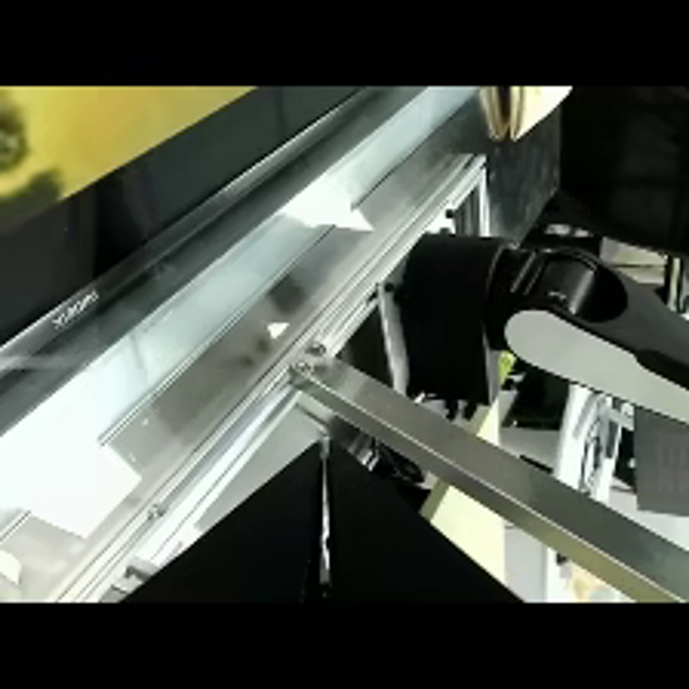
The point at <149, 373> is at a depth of 39 cm.
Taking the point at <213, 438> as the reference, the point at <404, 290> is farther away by 16 cm.
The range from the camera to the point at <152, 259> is 39 cm.
